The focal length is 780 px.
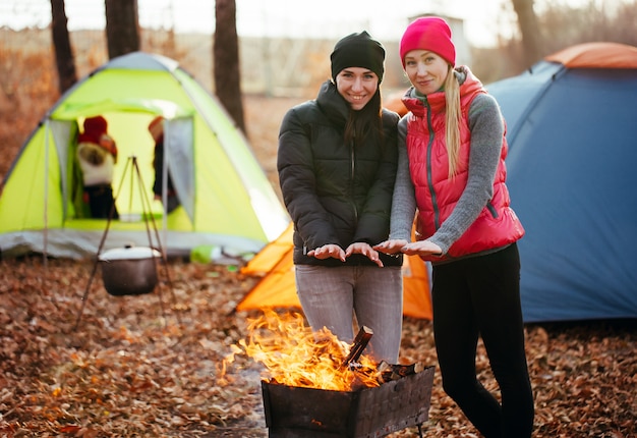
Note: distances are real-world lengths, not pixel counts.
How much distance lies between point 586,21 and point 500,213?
2050 cm

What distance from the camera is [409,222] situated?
121 inches

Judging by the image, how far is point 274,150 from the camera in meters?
16.4

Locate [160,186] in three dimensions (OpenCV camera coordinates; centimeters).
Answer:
(-175, -36, 859)

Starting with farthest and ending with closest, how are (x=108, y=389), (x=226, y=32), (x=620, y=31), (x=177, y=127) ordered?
(x=620, y=31), (x=226, y=32), (x=177, y=127), (x=108, y=389)

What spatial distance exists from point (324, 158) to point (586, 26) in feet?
65.9

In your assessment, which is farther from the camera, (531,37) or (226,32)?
(531,37)

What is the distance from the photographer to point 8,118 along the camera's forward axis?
1680cm

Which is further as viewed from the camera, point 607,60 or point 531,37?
point 531,37

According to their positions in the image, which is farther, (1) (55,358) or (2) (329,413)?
(1) (55,358)

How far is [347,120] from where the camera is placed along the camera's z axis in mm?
3152

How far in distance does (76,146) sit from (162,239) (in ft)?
4.93

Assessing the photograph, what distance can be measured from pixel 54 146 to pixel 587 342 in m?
6.00

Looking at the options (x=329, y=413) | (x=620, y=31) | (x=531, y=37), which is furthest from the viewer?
(x=620, y=31)

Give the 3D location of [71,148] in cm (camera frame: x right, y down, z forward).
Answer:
(-279, -80, 877)

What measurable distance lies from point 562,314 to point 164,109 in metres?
4.30

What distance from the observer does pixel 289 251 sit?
636cm

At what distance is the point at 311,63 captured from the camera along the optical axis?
22891mm

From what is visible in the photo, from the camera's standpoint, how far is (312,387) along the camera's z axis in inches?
115

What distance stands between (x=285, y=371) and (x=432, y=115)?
1169 mm

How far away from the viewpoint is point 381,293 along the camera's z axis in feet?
10.7

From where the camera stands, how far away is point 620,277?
5.63 metres

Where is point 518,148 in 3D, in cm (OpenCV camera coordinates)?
(151, -54, 587)
